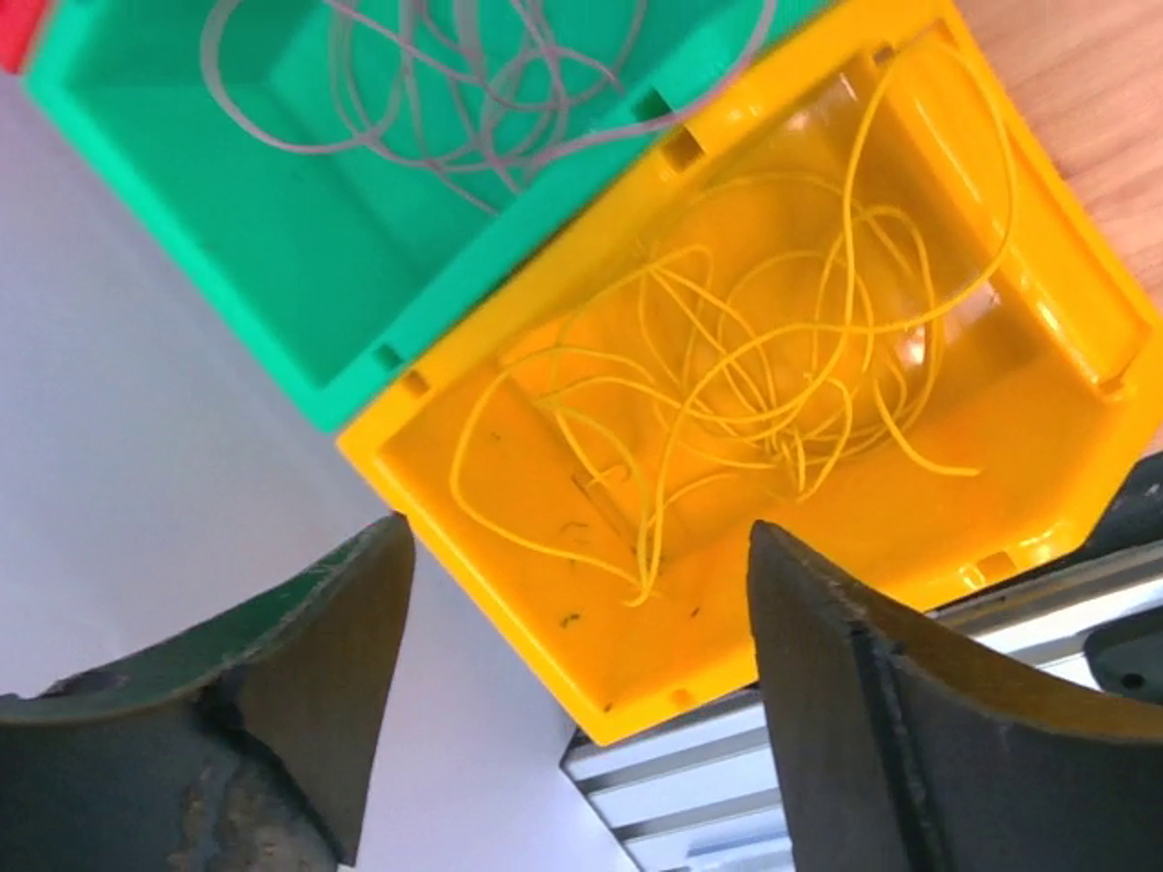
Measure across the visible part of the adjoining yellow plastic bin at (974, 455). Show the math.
Actual size ≈ 18.3 cm
Edge pixels: (505, 633), (1065, 187)
Size in the image = √((1065 − 505)² + (633 − 187)²) = 716 px
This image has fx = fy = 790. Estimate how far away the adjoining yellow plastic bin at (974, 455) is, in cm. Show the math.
Depth = focal length × actual size / size in the image = 790 × 18.3 / 716 = 20.2 cm
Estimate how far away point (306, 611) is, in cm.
9.6
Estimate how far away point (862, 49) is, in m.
0.164
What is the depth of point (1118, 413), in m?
0.179
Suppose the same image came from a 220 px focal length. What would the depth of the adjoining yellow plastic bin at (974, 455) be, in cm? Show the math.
Depth = focal length × actual size / size in the image = 220 × 18.3 / 716 = 5.6 cm
